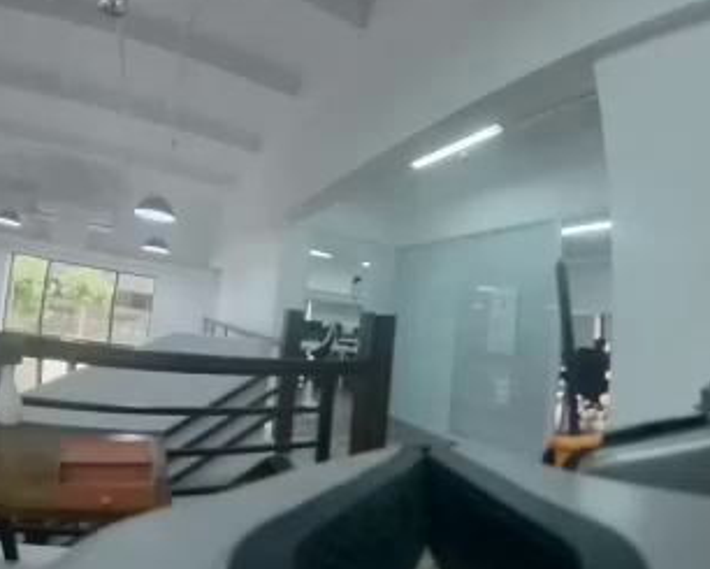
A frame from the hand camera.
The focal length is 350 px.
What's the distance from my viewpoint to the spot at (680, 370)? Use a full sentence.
The range from the camera to the spot at (680, 370) is 2.1 feet.
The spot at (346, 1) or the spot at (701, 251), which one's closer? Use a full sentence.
Of the spot at (701, 251) and the spot at (346, 1), the one in front from the camera's view is the spot at (701, 251).
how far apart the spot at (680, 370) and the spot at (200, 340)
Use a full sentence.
The distance separating the spot at (680, 370) and the spot at (200, 340) is roughly 10.2 feet.
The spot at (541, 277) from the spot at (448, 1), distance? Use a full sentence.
A straight line from the spot at (541, 277) to the spot at (448, 1) would be 8.4 feet long.
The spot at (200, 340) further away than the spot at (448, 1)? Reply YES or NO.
YES.
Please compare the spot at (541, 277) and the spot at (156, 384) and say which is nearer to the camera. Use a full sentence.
The nearer to the camera, of the spot at (541, 277) and the spot at (156, 384), is the spot at (156, 384).
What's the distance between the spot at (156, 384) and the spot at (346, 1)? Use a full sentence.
Measured in 3D, the distance from the spot at (156, 384) to the spot at (346, 1) is 11.4 feet.
